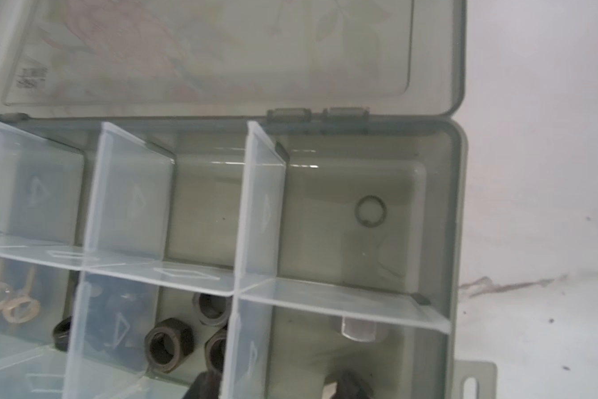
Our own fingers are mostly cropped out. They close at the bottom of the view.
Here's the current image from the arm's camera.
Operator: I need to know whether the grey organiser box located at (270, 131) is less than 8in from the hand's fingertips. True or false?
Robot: true
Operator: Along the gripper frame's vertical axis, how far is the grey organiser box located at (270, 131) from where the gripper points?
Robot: 2.4in up
